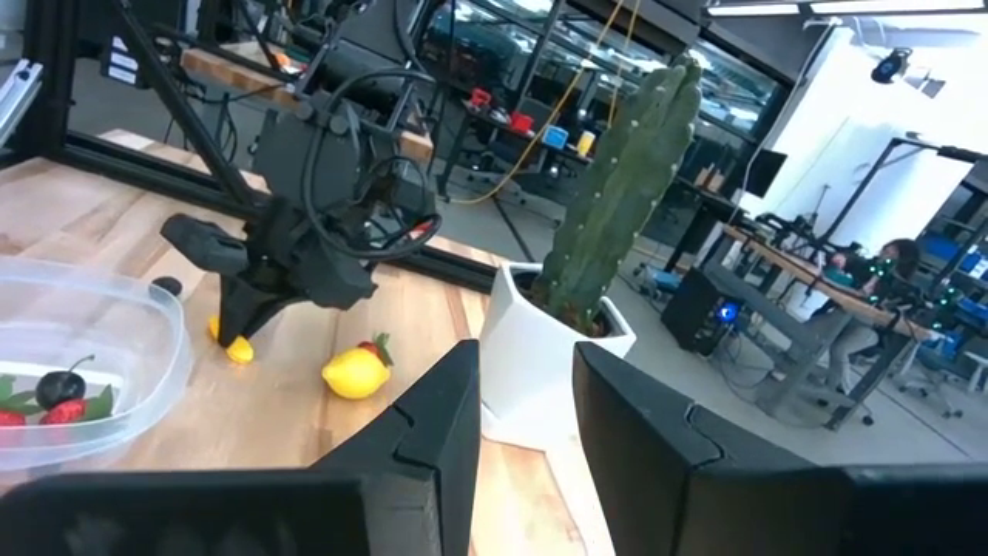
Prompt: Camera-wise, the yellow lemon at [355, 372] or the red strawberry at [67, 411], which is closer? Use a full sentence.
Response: Weighing the yellow lemon at [355, 372] against the red strawberry at [67, 411] for camera distance, the nearer is the red strawberry.

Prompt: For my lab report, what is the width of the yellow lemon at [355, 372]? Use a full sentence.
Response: The span of the yellow lemon at [355, 372] from edge to edge is 2 inches.

